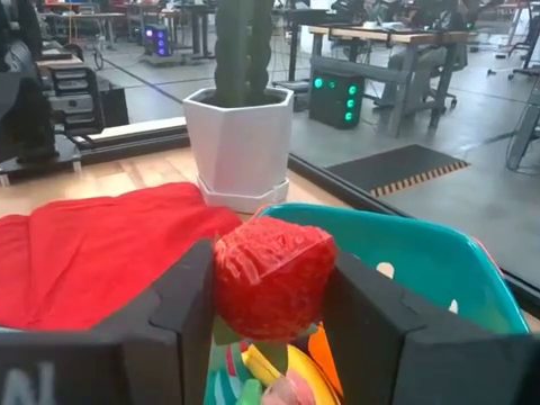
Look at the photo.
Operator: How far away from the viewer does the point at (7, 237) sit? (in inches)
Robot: 15.5
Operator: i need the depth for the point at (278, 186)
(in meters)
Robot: 0.495
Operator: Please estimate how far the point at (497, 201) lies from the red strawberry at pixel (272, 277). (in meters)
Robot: 2.732
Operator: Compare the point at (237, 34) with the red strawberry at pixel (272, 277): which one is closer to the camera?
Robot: red strawberry at pixel (272, 277)
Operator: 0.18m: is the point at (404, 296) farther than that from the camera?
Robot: Nope
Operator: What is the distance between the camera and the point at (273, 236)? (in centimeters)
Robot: 9.4
